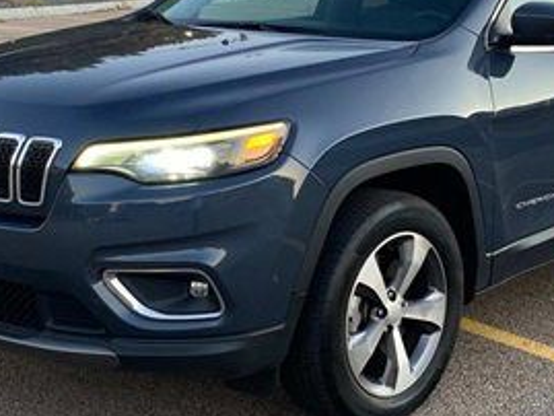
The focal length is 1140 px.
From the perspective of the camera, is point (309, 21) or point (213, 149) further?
point (309, 21)

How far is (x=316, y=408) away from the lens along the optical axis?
3.60 meters

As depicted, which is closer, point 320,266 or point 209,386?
point 320,266

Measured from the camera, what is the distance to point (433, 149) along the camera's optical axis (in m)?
3.64

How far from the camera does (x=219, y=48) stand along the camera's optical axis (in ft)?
12.8

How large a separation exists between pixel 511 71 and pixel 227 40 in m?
1.02

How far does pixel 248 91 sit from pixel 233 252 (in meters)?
0.48

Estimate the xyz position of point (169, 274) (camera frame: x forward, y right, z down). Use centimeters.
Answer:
(322, -30, 18)

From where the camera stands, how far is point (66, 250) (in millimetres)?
3192

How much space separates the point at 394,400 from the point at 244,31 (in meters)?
1.48

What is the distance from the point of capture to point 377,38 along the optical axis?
398 centimetres

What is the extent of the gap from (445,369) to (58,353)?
4.82ft

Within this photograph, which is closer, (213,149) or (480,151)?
(213,149)

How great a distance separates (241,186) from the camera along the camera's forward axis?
3194 millimetres

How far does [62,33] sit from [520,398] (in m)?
2.27

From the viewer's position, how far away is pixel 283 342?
3.36m

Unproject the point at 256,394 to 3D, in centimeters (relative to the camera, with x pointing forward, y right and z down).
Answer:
(359, -6, 58)

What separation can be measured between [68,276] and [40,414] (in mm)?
821

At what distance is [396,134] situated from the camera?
353cm

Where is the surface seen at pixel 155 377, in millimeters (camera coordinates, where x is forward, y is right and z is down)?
(4135, -430, 602)

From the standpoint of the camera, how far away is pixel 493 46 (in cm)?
393
